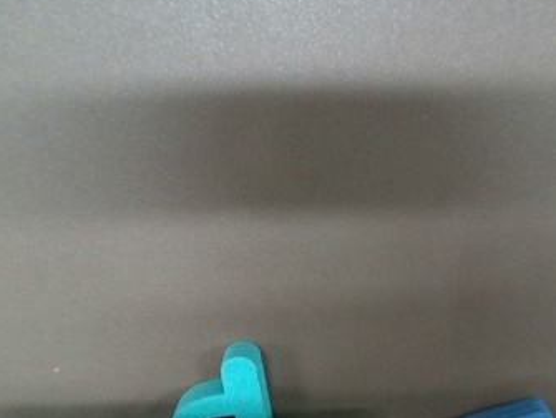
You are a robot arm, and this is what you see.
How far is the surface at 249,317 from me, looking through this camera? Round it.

roughly 16 cm

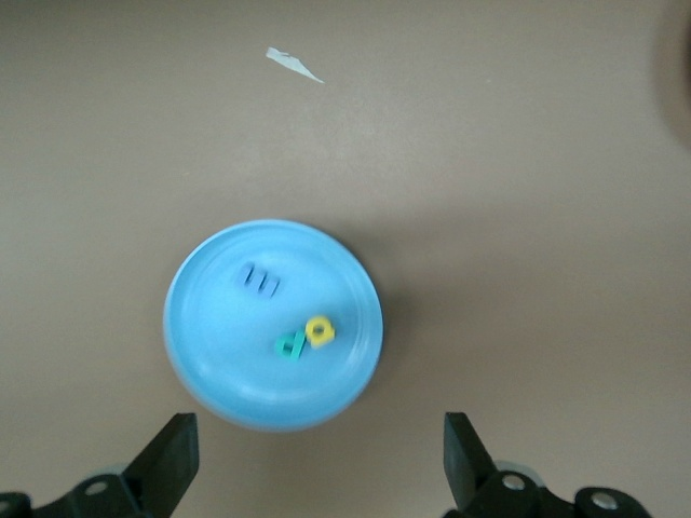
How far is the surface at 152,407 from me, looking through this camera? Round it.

roughly 42 cm

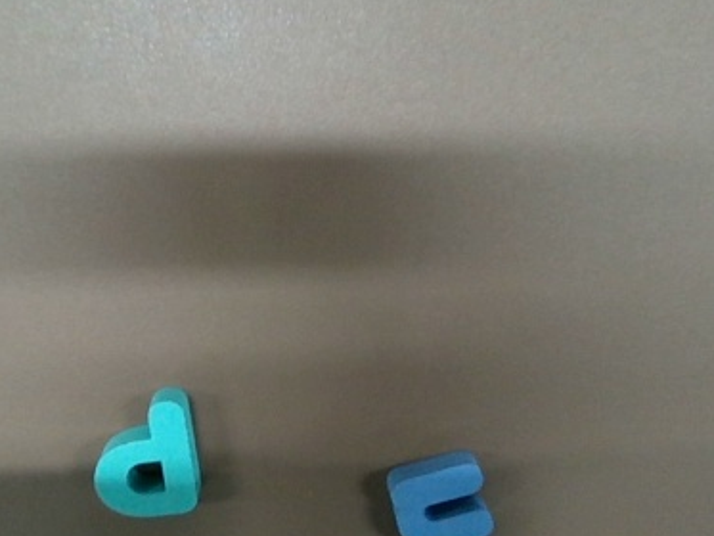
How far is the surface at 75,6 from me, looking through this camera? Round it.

roughly 16 cm

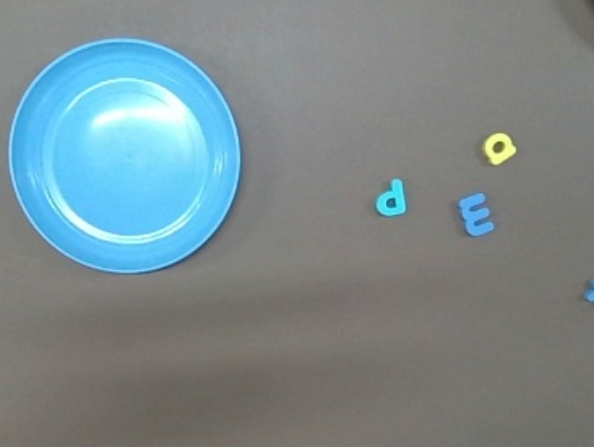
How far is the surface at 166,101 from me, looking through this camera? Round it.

roughly 55 cm

